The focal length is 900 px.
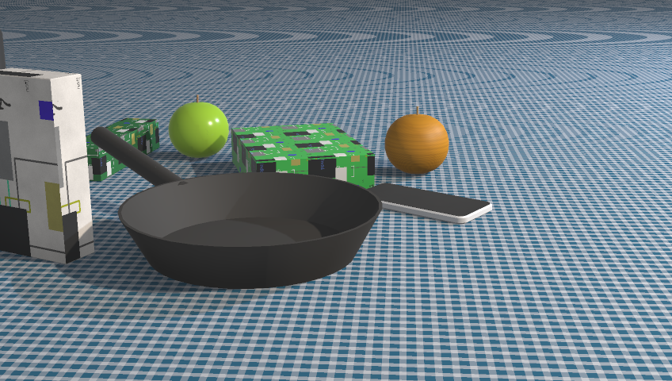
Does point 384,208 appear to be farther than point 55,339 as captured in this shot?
Yes

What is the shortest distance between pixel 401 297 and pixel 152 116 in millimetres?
863

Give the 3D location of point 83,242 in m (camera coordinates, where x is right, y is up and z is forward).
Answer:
(-0.229, -0.047, 0.818)

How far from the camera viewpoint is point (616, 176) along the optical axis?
3.616 ft

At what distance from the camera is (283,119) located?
145.9 centimetres

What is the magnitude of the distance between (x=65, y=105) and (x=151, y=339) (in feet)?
0.793

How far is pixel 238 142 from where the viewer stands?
43.53 inches

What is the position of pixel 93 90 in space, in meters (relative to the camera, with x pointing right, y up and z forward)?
(-0.470, 0.192, 1.740)

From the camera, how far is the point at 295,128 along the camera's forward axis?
115.9cm

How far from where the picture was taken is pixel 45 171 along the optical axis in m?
0.786

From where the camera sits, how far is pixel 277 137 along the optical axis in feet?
3.631

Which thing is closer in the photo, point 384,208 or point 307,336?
point 307,336

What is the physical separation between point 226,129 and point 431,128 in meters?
0.279

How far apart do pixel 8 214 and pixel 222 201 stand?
209mm

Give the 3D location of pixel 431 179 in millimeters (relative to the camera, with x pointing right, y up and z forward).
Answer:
(115, 13, 1088)

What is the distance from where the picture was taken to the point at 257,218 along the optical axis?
92.2cm

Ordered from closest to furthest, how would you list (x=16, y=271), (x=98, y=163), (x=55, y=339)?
(x=55, y=339), (x=16, y=271), (x=98, y=163)

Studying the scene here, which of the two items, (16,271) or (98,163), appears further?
(98,163)

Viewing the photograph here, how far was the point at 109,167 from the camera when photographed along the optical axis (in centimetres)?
110.1

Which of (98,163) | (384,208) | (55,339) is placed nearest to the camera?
(55,339)

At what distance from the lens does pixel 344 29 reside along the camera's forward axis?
9.677 ft

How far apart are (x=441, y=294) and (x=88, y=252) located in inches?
12.87

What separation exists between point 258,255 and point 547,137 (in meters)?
0.719
